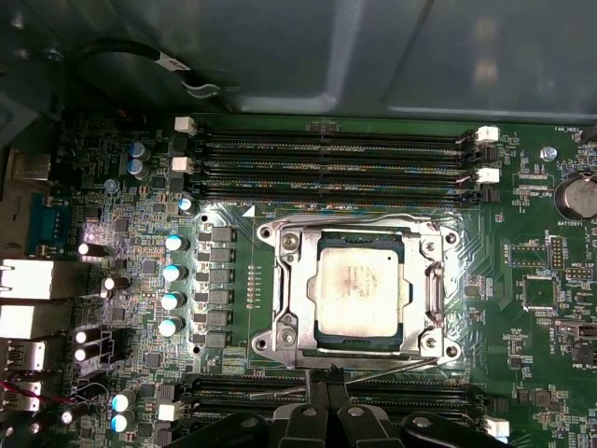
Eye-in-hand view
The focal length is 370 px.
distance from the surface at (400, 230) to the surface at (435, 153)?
4.4 cm
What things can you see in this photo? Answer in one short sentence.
I can see a green circuit board with a processor in a metal socket, black memory slots, capacitors, a coin battery, connectors and a black gripper.
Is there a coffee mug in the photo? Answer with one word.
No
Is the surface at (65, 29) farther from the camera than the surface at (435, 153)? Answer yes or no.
No
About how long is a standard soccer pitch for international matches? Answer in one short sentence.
A soccer pitch for international matches is about 100 to 110 metres long.
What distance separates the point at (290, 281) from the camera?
18.1 cm
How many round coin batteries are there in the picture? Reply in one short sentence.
There is one round coin battery.
